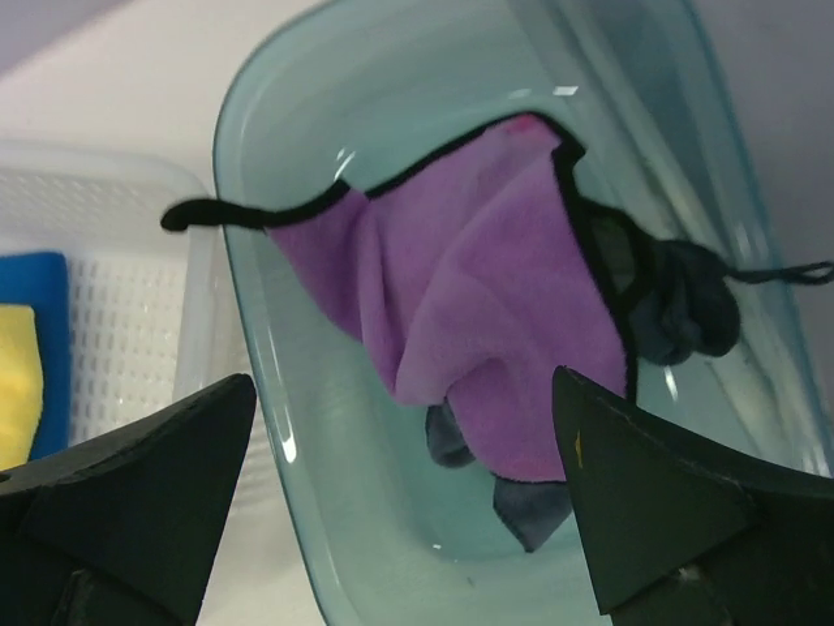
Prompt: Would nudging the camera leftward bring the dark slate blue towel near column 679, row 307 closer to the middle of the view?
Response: no

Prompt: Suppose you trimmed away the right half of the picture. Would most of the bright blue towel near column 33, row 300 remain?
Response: yes

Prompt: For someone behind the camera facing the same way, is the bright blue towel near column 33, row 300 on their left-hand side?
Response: yes

